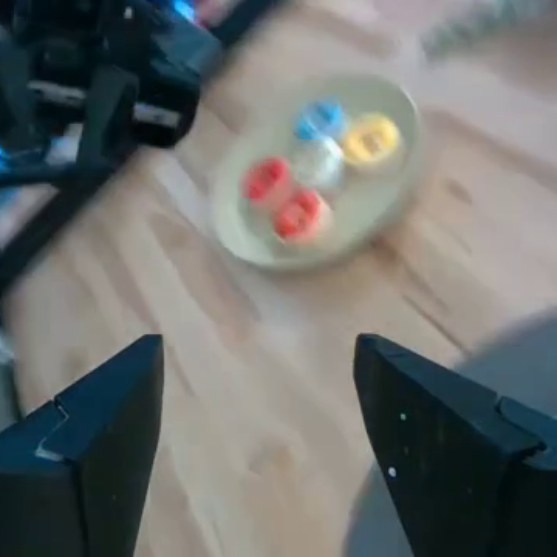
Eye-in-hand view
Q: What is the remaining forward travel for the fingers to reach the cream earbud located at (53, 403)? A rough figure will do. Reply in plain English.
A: This image doesn't seem to have a cream earbud in it.
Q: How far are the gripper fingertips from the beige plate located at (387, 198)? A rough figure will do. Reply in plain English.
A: Close to 31 centimeters.
